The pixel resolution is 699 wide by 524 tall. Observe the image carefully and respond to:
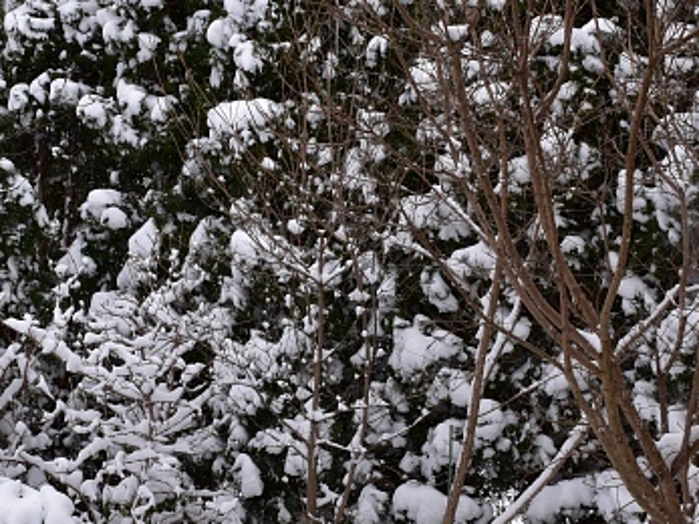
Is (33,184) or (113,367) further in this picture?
(33,184)

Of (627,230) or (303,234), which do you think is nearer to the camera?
(627,230)

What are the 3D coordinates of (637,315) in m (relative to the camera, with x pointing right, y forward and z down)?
(2.04, 7.33, 0.39)

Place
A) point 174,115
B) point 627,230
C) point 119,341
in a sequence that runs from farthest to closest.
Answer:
point 174,115 > point 119,341 > point 627,230

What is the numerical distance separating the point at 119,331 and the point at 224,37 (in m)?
2.76

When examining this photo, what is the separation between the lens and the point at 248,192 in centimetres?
789

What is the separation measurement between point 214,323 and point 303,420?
38.6 inches

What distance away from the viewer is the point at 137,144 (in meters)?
8.79

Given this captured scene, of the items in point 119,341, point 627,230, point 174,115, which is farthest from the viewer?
point 174,115

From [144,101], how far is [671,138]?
15.4ft

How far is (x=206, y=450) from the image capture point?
7795mm

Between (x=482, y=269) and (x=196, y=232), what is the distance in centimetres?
239

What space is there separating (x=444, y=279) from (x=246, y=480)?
2.14 meters

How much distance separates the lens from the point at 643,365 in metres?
7.27

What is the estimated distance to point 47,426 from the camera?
6.96m

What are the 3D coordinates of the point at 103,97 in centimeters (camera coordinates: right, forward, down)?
(-224, 914, -149)

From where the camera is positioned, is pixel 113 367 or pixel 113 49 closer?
pixel 113 367

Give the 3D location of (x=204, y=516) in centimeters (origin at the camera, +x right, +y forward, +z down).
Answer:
(-99, 671, 173)

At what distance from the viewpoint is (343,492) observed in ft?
23.9

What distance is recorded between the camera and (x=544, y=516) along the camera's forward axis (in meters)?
7.39

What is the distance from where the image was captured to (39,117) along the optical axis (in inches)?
363

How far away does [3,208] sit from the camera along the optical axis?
8.91 metres

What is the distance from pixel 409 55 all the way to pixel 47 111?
13.0 feet
